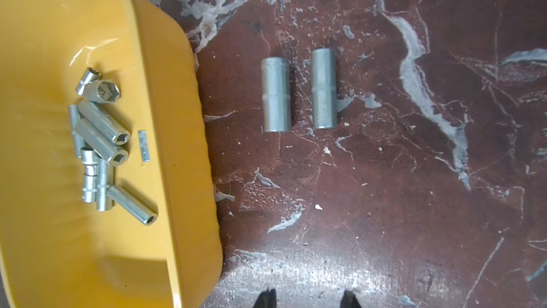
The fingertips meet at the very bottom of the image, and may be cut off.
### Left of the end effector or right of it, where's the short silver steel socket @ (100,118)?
left

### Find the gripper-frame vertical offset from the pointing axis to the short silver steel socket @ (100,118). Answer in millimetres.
24 millimetres up

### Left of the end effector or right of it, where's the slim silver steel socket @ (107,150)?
left

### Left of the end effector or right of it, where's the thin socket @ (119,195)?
left

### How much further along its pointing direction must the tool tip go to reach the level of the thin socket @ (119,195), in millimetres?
roughly 122 millimetres

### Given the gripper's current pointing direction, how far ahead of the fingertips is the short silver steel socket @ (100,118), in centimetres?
roughly 14.4 centimetres

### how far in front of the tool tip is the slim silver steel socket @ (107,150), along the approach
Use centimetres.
roughly 13.1 centimetres

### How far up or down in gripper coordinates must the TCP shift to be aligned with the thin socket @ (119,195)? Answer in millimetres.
36 millimetres down

